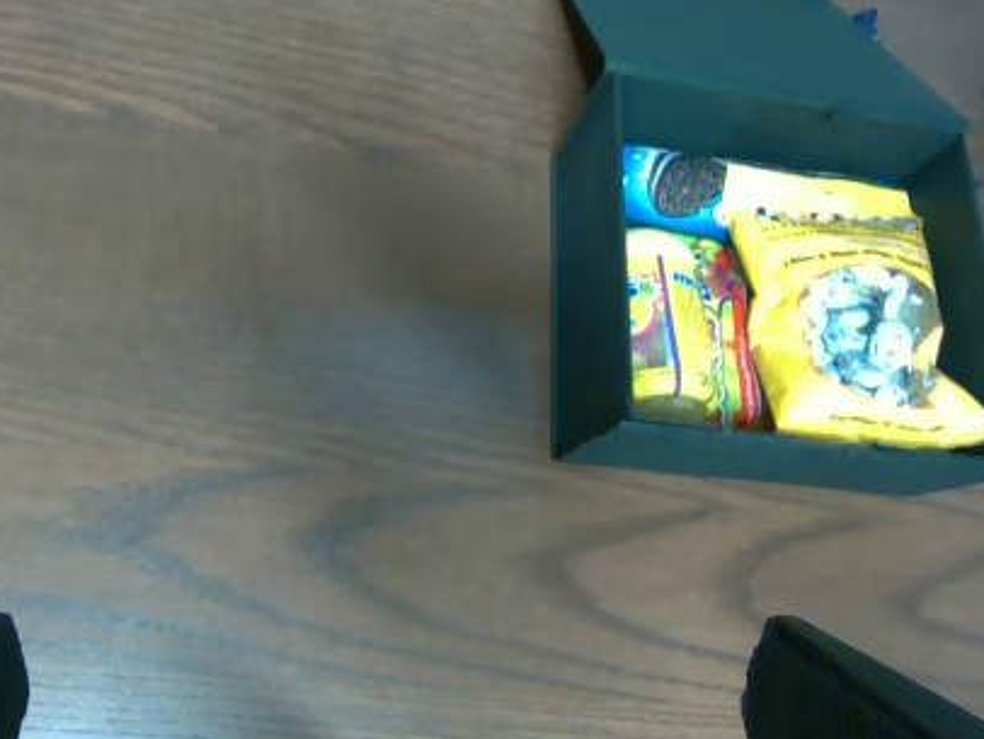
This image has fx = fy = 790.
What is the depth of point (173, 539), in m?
0.360
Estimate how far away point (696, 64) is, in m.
0.409
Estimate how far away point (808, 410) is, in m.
0.362
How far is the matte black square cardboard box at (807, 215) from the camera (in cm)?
39.6
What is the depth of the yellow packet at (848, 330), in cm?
37.4
